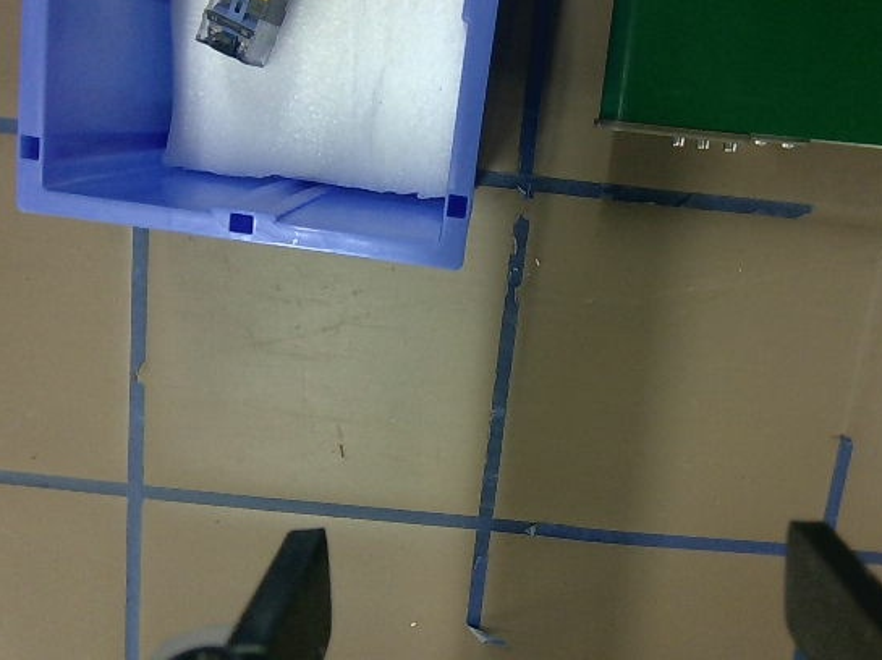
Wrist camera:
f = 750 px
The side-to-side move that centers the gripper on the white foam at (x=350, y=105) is 0.097m left.
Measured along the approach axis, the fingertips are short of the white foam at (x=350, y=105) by 0.287m.
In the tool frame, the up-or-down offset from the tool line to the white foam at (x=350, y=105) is 0.123m up.
